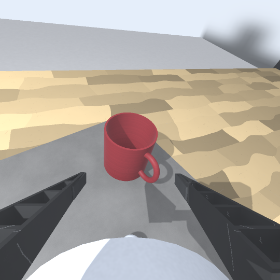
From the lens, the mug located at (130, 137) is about 32.7 cm away.
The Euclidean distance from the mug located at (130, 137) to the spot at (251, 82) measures 79.5 cm.
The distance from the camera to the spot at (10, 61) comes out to 201.7 cm.
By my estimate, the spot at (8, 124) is 33.0 cm from the camera.
